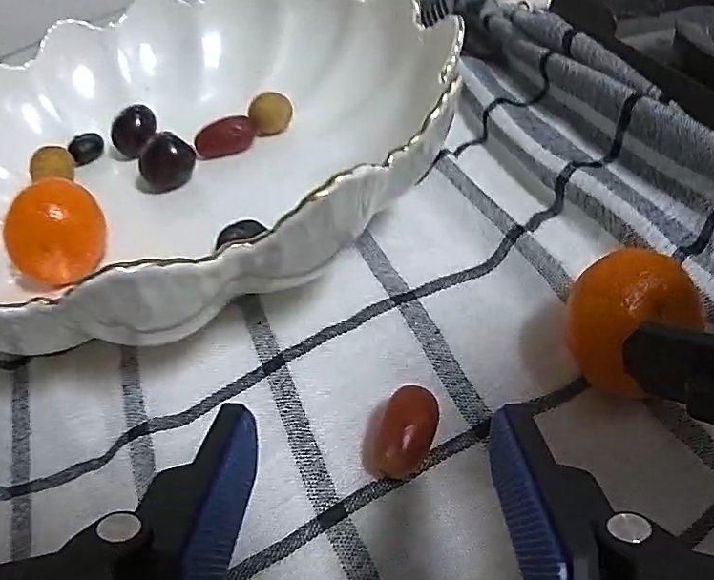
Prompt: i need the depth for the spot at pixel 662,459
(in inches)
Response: About 6.2 in

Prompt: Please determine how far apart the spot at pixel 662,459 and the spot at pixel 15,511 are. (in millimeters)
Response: About 213 mm

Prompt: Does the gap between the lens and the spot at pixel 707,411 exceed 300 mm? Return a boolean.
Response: False

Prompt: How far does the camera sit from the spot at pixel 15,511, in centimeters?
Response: About 16.7 cm

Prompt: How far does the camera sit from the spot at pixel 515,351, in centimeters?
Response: About 19.5 cm

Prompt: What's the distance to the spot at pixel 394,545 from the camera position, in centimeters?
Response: About 15.3 cm

